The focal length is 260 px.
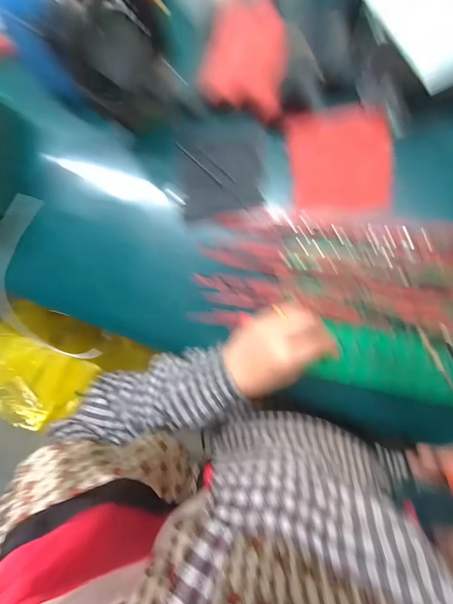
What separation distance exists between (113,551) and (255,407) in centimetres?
25.3

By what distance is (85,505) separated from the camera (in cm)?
21.0

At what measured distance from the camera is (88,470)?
230 mm

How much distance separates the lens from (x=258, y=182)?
1.166 feet

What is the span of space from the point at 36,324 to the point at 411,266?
2.337ft

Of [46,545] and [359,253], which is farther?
[359,253]

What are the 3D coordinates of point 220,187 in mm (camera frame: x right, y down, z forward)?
(-8, -159, 362)

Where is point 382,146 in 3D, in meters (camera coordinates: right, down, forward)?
(0.190, -0.189, 0.317)

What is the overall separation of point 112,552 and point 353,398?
0.289 metres

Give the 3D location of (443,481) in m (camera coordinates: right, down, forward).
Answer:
(0.204, 0.170, 0.244)

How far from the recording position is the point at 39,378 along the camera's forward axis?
2.114ft

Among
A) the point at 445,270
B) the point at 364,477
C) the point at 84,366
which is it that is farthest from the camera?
the point at 84,366

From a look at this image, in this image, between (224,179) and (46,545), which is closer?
(46,545)

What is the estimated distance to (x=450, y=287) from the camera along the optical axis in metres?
0.302

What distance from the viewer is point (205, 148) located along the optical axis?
0.356 meters

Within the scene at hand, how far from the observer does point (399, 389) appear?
30.5 centimetres

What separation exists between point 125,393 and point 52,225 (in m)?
0.275

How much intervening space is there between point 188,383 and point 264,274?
165 mm

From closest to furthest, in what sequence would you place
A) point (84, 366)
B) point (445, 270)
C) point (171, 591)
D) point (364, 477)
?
point (171, 591), point (445, 270), point (364, 477), point (84, 366)

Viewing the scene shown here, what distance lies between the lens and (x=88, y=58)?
0.282 m

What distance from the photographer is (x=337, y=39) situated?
1.025 feet

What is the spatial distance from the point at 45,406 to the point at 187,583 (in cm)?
62.7
